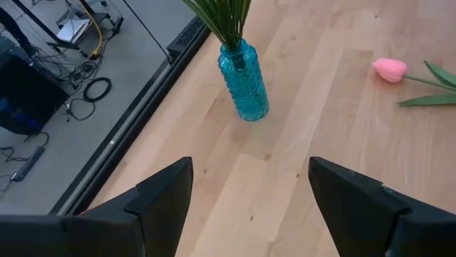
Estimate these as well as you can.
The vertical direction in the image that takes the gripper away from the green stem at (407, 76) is down.
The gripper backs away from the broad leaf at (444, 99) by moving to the left.
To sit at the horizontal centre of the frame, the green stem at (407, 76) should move left.
